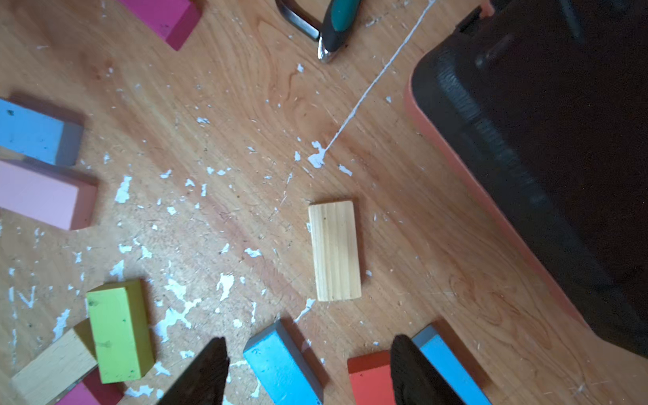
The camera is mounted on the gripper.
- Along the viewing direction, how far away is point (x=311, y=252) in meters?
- 0.190 m
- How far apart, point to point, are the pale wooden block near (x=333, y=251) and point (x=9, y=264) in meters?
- 0.243 m
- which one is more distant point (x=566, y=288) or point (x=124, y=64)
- point (x=124, y=64)
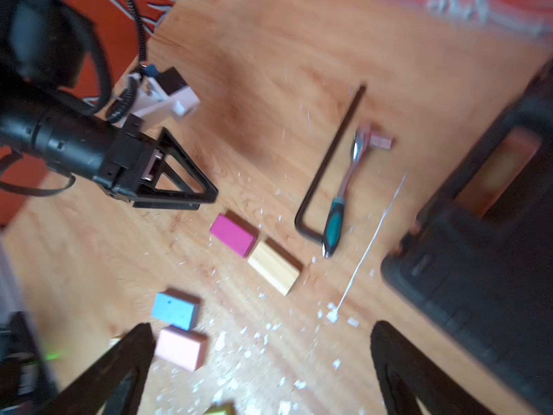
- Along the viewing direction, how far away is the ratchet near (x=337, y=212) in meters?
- 0.265 m
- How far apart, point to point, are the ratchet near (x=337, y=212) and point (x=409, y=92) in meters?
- 0.173 m
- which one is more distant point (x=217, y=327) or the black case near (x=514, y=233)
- point (x=217, y=327)
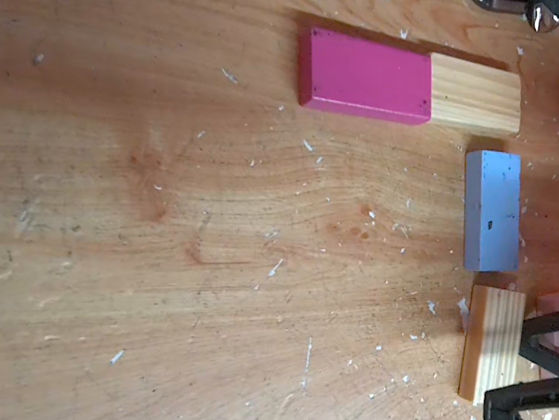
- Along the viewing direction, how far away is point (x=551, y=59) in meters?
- 0.281 m
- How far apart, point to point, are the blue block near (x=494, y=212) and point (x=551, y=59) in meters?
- 0.105 m
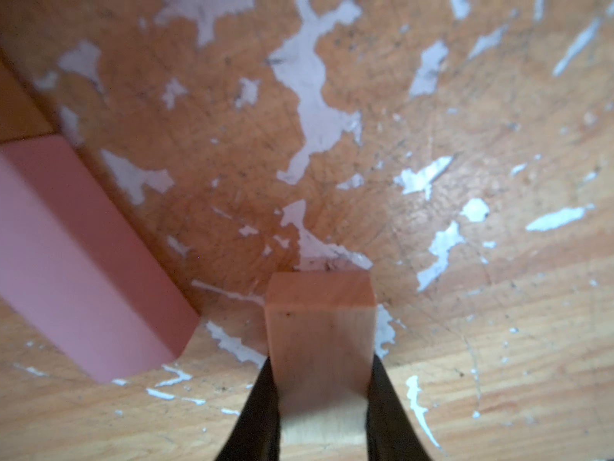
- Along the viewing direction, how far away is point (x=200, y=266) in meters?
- 0.076 m
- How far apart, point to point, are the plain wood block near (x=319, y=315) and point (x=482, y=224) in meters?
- 0.049 m
